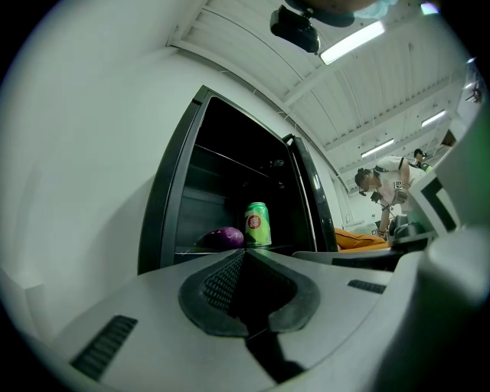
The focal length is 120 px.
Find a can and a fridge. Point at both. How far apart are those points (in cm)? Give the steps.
Can: at (257, 225), depth: about 27.4 cm
Fridge: at (230, 171), depth: about 51.0 cm
Offset across the image: about 19.6 cm
Depth offset = 51.0 - 27.4 = 23.6 cm
Total distance = sqrt(offset across the image^2 + depth offset^2) = sqrt(19.6^2 + 23.6^2) = 30.7 cm
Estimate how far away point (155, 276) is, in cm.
5.3
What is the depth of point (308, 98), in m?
1.60
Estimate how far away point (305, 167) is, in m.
0.35
